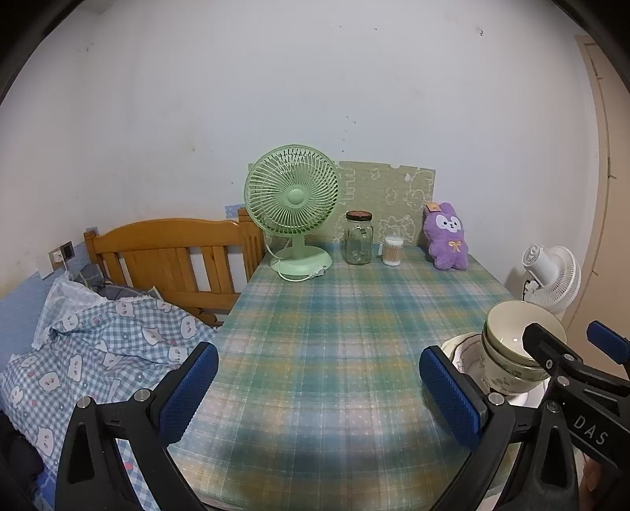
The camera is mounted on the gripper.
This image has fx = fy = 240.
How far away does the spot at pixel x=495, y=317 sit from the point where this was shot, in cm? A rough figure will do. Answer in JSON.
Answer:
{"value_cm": 25}
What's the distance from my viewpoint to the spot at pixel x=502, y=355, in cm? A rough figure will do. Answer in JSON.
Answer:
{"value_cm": 20}
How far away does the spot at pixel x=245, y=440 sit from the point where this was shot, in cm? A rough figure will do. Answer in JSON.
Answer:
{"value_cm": 23}
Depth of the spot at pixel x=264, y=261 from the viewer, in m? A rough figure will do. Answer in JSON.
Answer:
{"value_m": 0.70}
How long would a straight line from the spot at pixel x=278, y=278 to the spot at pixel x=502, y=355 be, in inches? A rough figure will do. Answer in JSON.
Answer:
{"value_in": 20}
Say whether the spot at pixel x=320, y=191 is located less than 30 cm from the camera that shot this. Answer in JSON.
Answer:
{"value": false}
